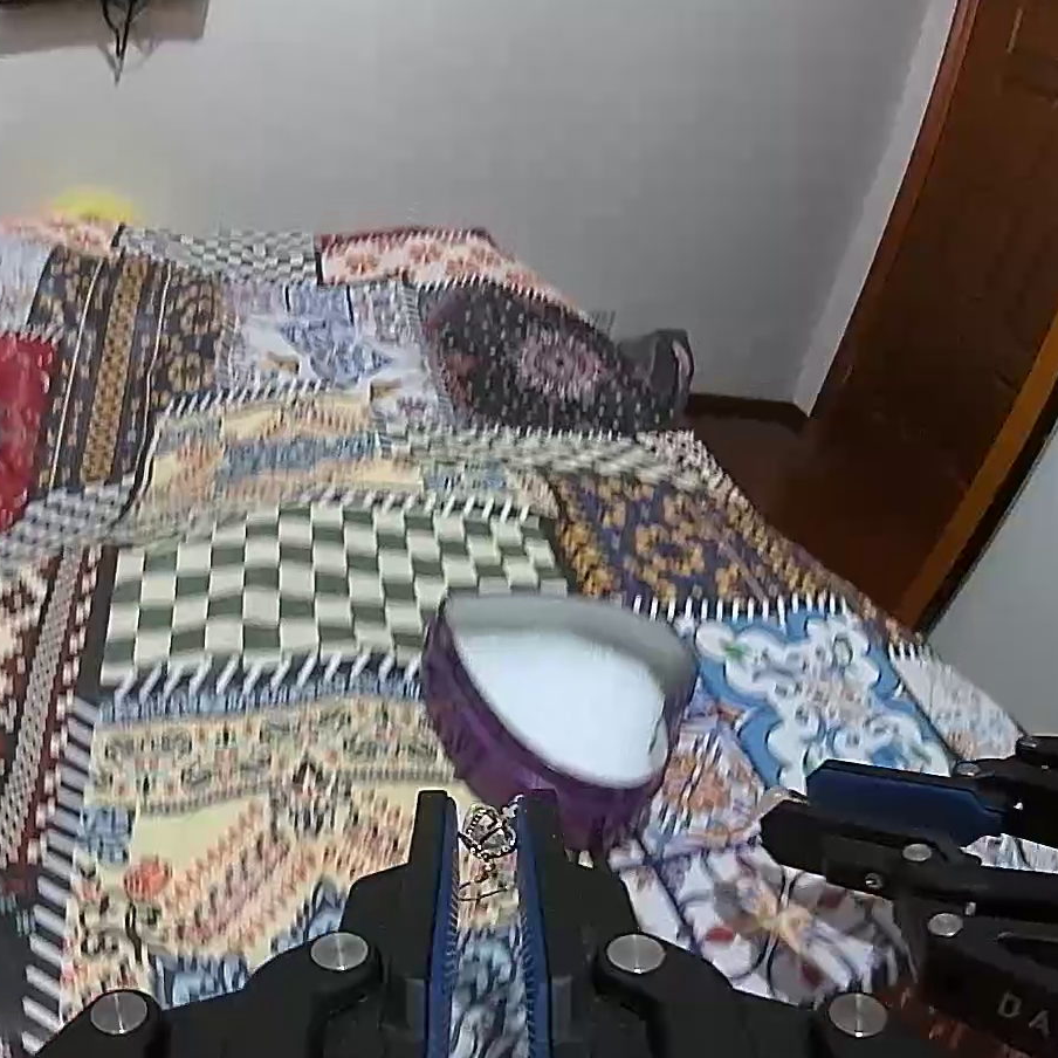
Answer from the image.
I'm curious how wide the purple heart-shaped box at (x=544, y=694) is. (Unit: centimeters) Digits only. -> 9.0
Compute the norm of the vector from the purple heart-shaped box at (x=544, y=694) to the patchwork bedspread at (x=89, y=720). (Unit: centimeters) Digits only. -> 16.3
